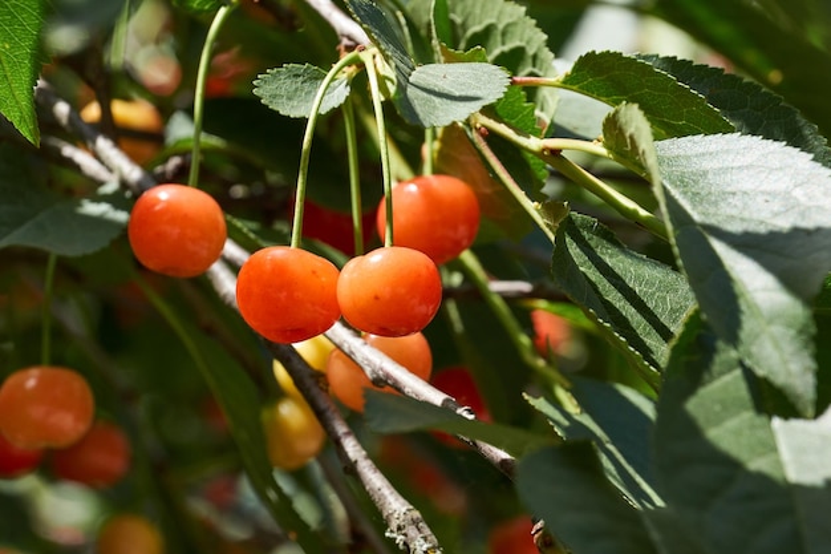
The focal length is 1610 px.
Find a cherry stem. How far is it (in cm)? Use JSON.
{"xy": [308, 144], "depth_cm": 33.7}
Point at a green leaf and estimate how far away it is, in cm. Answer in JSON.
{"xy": [748, 105], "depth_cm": 36.4}
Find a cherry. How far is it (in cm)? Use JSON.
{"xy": [389, 291], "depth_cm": 32.0}
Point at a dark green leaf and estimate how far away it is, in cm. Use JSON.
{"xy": [445, 421], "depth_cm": 29.1}
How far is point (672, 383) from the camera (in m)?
0.289
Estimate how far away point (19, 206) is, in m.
0.404
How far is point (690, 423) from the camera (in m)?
0.284
